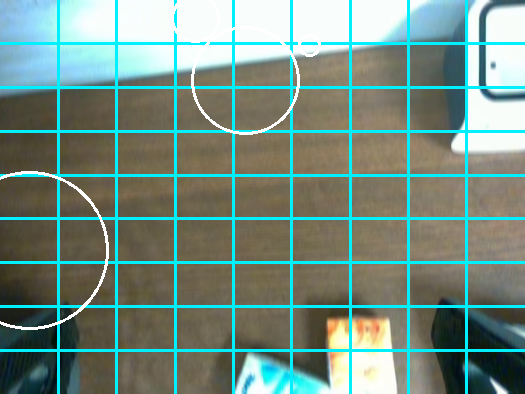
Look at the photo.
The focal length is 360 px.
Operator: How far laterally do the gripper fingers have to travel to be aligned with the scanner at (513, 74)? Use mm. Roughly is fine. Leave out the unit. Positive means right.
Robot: 221
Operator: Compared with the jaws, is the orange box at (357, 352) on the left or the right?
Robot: right
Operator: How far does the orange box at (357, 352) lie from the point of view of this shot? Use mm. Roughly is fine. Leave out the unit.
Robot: 302
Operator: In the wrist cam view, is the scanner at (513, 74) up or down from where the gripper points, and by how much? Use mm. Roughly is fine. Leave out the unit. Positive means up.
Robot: 28
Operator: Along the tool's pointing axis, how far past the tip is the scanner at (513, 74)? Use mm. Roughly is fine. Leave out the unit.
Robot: 254
